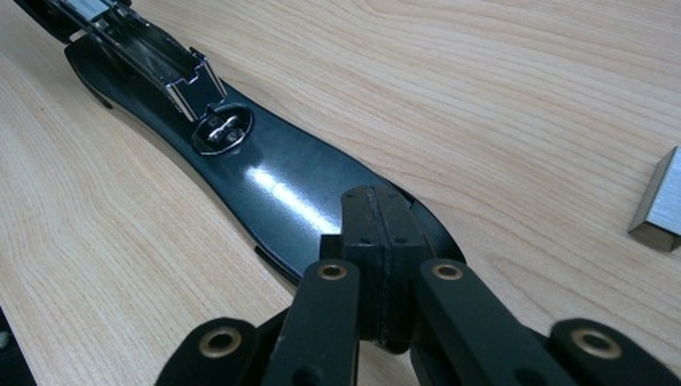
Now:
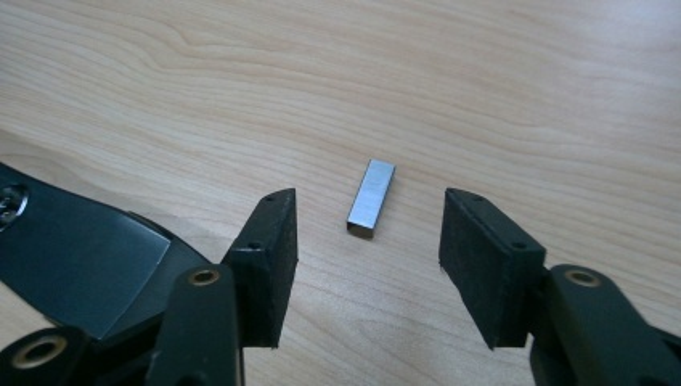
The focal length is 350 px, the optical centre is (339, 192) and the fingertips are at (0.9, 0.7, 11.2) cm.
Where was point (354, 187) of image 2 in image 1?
[634, 179]
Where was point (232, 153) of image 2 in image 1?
[462, 112]
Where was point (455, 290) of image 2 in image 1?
out of view
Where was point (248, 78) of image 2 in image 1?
[479, 32]
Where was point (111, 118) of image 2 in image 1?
[322, 55]
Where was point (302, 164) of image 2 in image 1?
[555, 139]
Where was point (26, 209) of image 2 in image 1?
[250, 134]
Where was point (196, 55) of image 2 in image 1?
[415, 2]
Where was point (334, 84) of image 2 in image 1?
[597, 50]
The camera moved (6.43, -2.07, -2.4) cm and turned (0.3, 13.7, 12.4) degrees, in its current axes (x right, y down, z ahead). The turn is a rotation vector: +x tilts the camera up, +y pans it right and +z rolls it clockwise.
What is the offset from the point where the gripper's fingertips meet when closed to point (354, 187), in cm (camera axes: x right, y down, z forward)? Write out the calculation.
Same point in image 1: (634, 179)
Lens distortion: small
Without the rotation = (634, 179) rotated by (-0.3, -13.7, -12.4) degrees = (506, 137)
Disparity in x = 506 − 354 = 152 px
Pixels from centre = 506 − 339 = 167 px
Depth = (focal length × move right − pixels from centre × move ahead) ÷ disparity = (350 × 6.43 − 167 × (-2.4)) ÷ 152 = (2250.5 − (-400.8)) ÷ 152 = 2651.3 ÷ 152 = 17.4 cm
Right of the camera = (x − centre x) × depth ÷ focal length = (354 − 339) × 17.4 ÷ 350 = 0.7 cm
Down from the camera = (y − centre y) × depth ÷ focal length = (187 − 192) × 17.4 ÷ 350 = -0.2 cm
From the fingertips = (right, down, depth) − fingertips = (0.7, -0.2, 17.4) − (0.9, 0.7, 11.2) = (-0.2, -0.9, 6.2) cm
Between the fingers? no
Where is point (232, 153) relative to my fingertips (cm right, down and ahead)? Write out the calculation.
Same point in image 1: (462, 112)
Lens distortion: small
Without the rotation = (462, 112) rotated by (-0.3, -13.7, -12.4) degrees = (356, 103)
Disparity in x = 356 − 232 = 124 px
Pixels from centre = 356 − 339 = 17 px
Depth = (focal length × move right − pixels from centre × move ahead) ÷ disparity = (350 × 6.43 − 17 × (-2.4)) ÷ 124 = (2250.5 − (-40.8)) ÷ 124 = 2291.3 ÷ 124 = 18.5 cm
Right of the camera = (x − centre x) × depth ÷ focal length = (232 − 339) × 18.5 ÷ 350 = -5.7 cm
Down from the camera = (y − centre y) × depth ÷ focal length = (153 − 192) × 18.5 ÷ 350 = -2.1 cm
From the fingertips = (right, down, depth) − fingertips = (-5.7, -2.1, 18.5) − (0.9, 0.7, 11.2) = (-6.6, -2.8, 7.3) cm
Between the fingers? no
